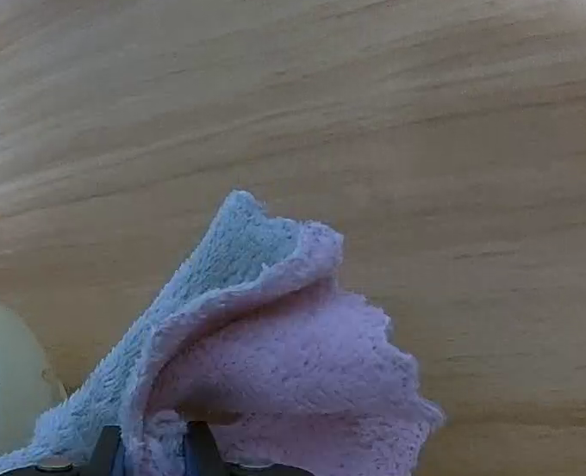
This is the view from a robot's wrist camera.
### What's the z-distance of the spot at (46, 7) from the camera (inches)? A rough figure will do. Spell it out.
Fourteen inches

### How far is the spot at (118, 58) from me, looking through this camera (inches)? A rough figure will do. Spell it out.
Twelve inches

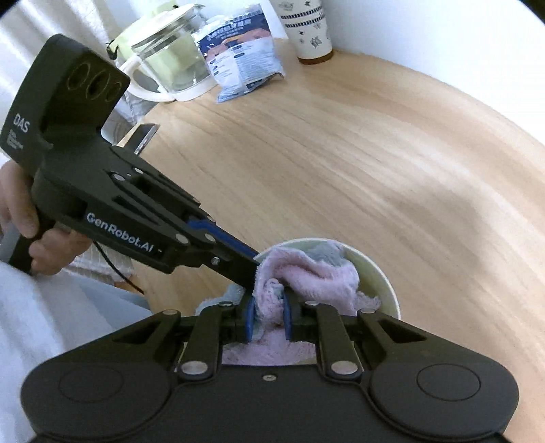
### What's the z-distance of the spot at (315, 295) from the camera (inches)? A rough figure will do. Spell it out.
Five inches

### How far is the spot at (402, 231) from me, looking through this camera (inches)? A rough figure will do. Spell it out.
Seven inches

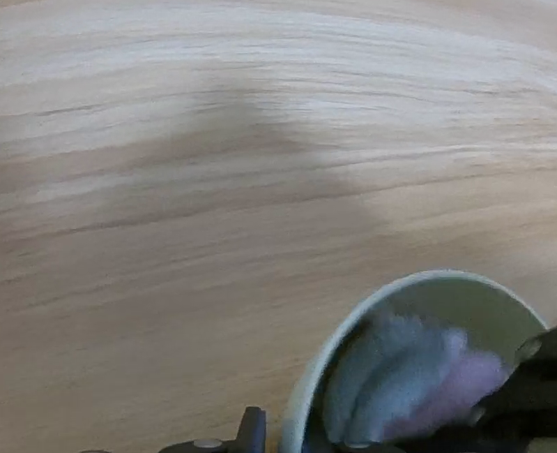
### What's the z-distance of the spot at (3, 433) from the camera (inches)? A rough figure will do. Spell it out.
Six inches

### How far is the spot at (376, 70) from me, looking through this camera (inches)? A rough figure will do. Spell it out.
Eleven inches

